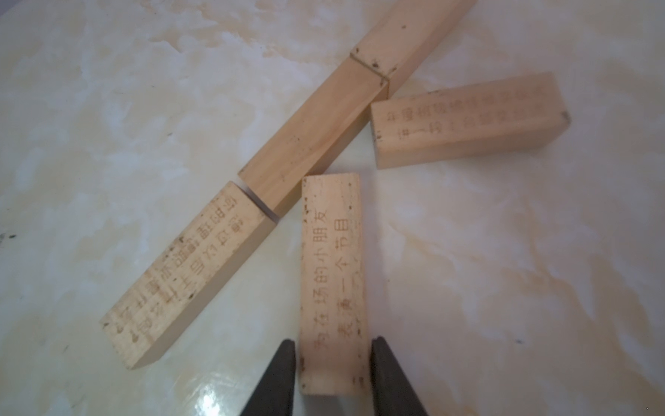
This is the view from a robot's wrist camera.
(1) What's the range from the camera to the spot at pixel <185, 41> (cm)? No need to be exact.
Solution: approx. 16 cm
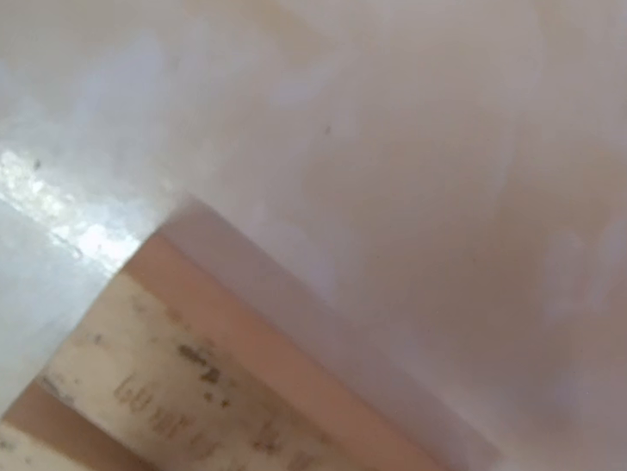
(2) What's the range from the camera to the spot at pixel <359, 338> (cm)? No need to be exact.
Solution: approx. 10 cm
